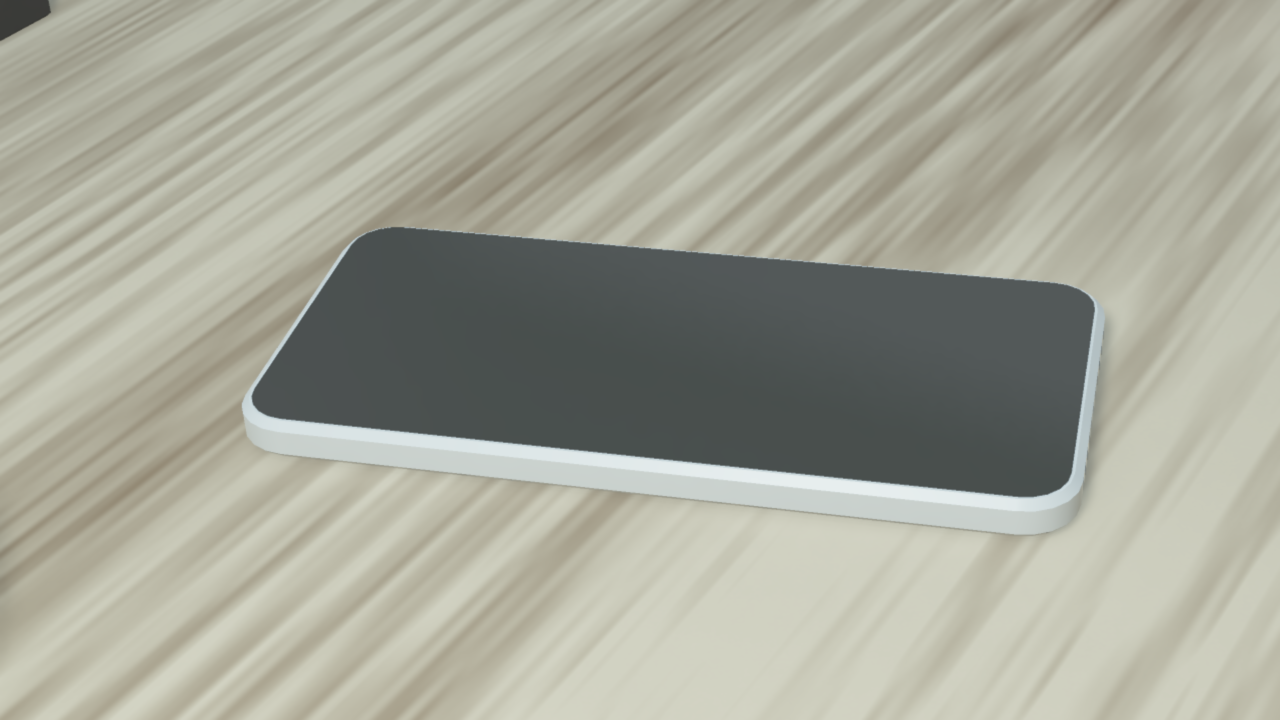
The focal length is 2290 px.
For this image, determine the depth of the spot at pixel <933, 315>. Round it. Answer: 44 centimeters
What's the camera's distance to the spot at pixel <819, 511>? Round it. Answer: 40 centimeters
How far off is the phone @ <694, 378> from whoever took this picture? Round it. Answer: 43 centimeters
